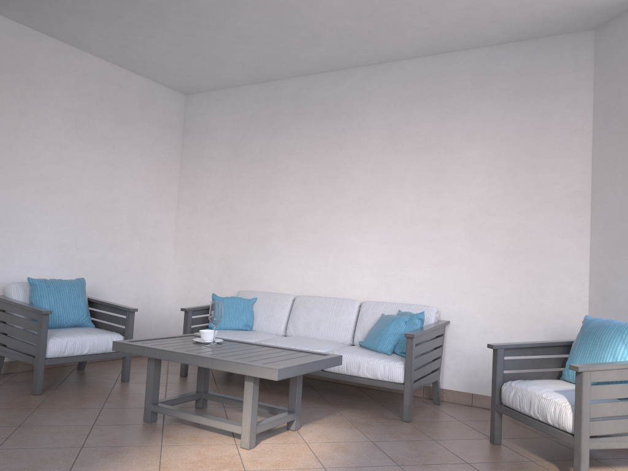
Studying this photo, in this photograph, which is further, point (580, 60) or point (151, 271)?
point (151, 271)

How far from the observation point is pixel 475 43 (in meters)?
4.40

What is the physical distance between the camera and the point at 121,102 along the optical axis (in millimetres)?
5417

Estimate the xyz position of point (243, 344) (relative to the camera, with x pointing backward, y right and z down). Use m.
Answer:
(-3.65, -0.47, 0.73)

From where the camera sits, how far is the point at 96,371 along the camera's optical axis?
478cm

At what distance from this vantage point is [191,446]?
9.63ft

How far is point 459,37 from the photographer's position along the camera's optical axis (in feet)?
14.1

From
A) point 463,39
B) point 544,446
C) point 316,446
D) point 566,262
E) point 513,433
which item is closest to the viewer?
point 316,446

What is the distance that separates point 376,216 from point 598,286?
184cm

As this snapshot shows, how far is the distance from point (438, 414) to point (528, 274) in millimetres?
1257

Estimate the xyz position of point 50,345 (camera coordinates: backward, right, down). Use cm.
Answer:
(-393, -190, 80)

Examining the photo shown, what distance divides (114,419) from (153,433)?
1.23 feet

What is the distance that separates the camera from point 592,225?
12.9 ft

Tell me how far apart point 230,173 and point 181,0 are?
2065 millimetres

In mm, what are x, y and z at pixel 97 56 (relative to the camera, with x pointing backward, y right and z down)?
(-5152, -2054, -1699)

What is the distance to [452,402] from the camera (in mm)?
4343

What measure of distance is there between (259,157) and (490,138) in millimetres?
2305

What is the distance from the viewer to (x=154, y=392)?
335cm

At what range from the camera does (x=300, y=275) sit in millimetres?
5184

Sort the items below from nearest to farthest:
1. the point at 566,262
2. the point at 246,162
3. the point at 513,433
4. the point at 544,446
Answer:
1. the point at 544,446
2. the point at 513,433
3. the point at 566,262
4. the point at 246,162

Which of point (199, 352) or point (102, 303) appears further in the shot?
point (102, 303)

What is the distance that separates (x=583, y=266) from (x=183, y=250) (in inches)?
156

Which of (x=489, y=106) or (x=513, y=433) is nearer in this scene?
(x=513, y=433)
